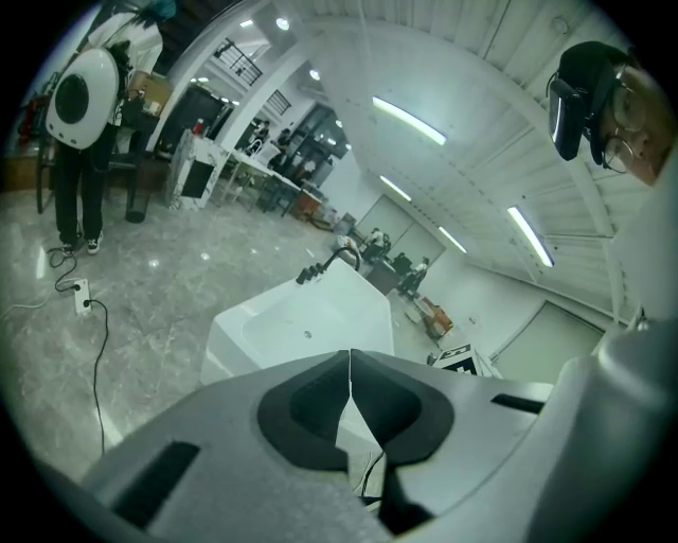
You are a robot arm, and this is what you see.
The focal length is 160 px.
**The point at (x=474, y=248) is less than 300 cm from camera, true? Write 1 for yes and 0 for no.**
0

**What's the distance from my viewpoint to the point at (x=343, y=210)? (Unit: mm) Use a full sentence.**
The point at (x=343, y=210) has a depth from the camera of 5927 mm.

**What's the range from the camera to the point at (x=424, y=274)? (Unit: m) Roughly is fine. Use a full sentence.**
The point at (x=424, y=274) sits 4.72 m from the camera.

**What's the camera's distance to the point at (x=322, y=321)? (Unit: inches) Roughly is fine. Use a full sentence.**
Looking through the camera, the point at (x=322, y=321) is about 56 in away.

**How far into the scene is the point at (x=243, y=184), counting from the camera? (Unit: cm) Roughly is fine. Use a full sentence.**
The distance between the lens and the point at (x=243, y=184) is 238 cm.

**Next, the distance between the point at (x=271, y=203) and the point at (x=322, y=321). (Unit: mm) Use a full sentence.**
Between the point at (x=271, y=203) and the point at (x=322, y=321), the distance is 2974 mm.

